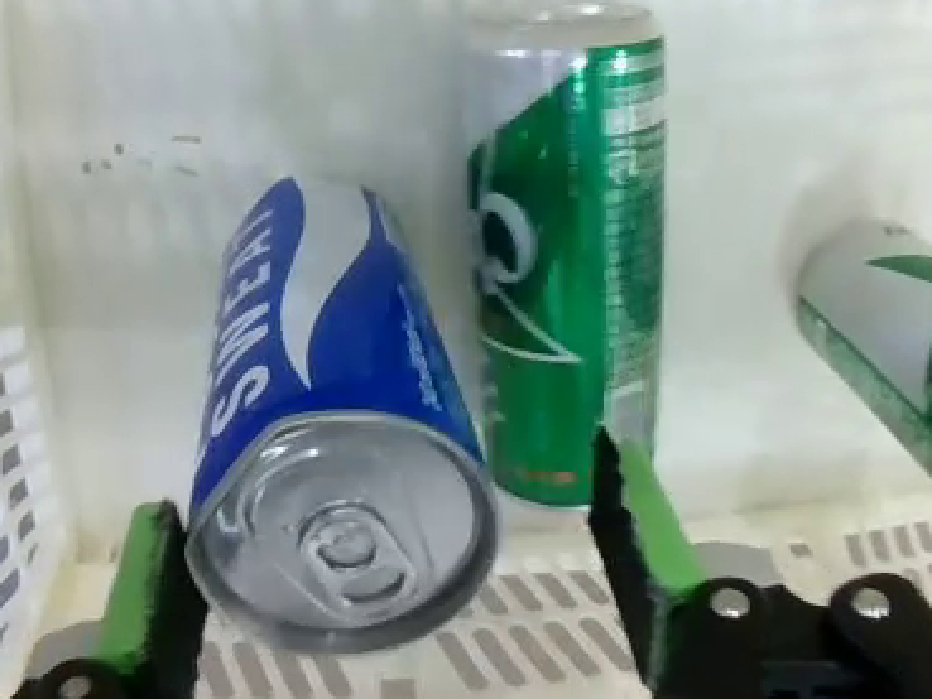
- I'm curious how wide the blue can located at x=327, y=377 is.
- Something like 4.7 cm.
